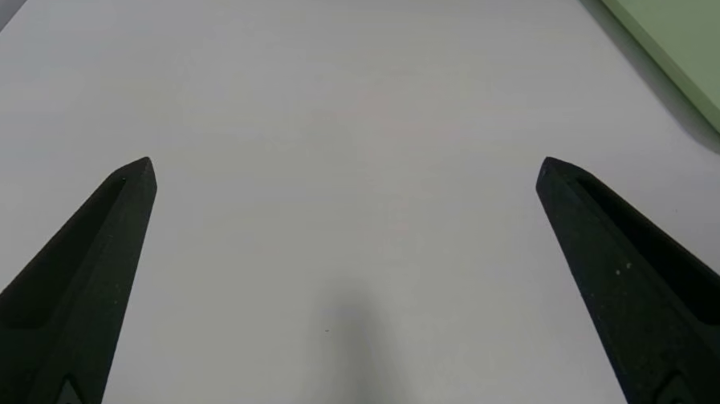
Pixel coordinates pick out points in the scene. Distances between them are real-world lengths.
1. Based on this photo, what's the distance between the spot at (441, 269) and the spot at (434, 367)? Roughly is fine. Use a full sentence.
A straight line from the spot at (441, 269) to the spot at (434, 367) would be 4 cm long.
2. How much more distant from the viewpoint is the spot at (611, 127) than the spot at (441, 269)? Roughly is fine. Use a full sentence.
The spot at (611, 127) is more remote from the camera than the spot at (441, 269) by 7 cm.
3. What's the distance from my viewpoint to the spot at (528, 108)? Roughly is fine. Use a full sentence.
Measured from the camera, the spot at (528, 108) is 29 cm away.
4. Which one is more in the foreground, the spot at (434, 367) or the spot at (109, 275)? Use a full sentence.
Of the spot at (109, 275) and the spot at (434, 367), the one nearer the lens is the spot at (109, 275).
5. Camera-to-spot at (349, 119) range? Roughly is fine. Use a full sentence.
The camera sees the spot at (349, 119) at a depth of 28 cm.
